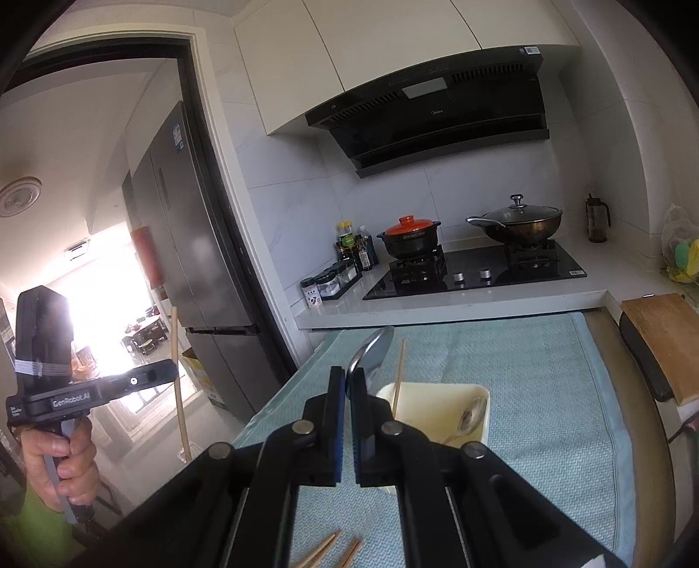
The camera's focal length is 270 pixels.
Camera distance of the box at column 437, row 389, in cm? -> 35.2 cm
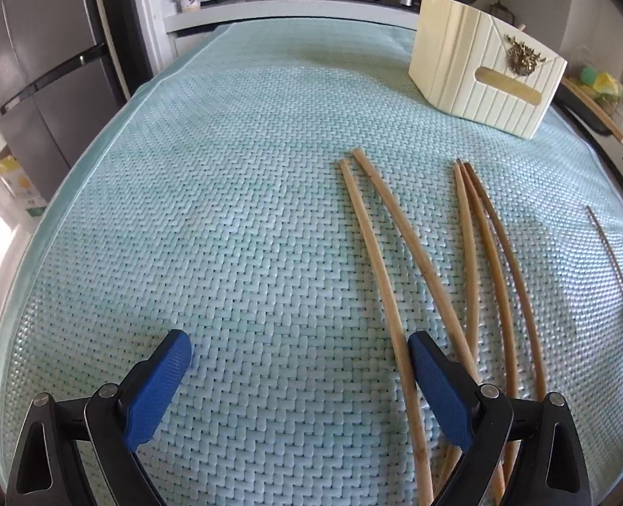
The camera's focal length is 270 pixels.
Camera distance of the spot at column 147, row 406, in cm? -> 6.6 cm
